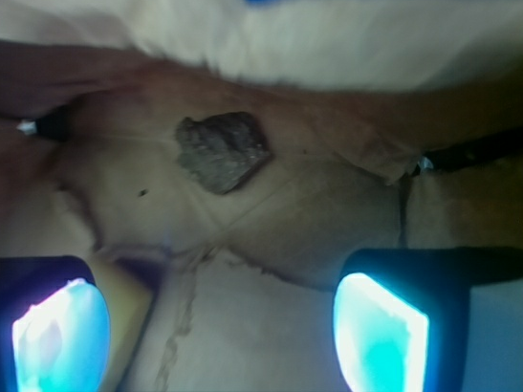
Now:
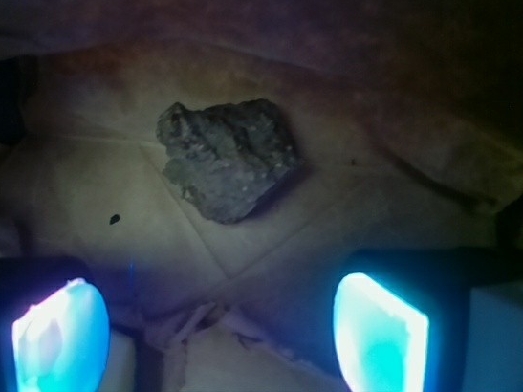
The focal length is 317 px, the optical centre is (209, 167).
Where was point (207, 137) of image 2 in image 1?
[208, 140]
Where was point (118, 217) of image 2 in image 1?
[145, 192]
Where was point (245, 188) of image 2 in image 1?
[231, 172]
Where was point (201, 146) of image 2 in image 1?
[204, 146]
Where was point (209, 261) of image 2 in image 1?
[208, 219]
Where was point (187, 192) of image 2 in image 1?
[194, 174]
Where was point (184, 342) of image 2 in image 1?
[193, 270]
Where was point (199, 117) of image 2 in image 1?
[203, 127]
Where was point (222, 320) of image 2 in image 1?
[217, 256]
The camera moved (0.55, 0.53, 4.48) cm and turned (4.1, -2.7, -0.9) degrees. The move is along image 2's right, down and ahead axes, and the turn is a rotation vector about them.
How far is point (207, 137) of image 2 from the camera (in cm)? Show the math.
In image 1: (208, 140)
Lens distortion: small
Without the rotation = (208, 140) rotated by (-4.1, 2.7, 0.9) degrees = (223, 163)
Shift in y = 163 − 137 = 26 px
Pixels from centre = 163 − 167 = -4 px
Depth = (focal length × move down − pixels from centre × move ahead) / shift = (317 × 0.53 − (-4) × 4.48) / 26 = (168.01 − (-17.92)) / 26 = 185.93 / 26 = 7.2 cm
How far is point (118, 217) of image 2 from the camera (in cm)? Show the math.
In image 1: (145, 192)
Lens distortion: small
Without the rotation = (145, 192) rotated by (-4.1, 2.7, 0.9) degrees = (159, 214)
Shift in x = 159 − 118 = 41 px
Pixels from centre = 159 − 209 = -50 px
Depth = (focal length × move right − pixels from centre × move ahead) / shift = (317 × 0.55 − (-50) × 4.48) / 41 = (174.35 − (-224)) / 41 = 398.35 / 41 = 9.7 cm
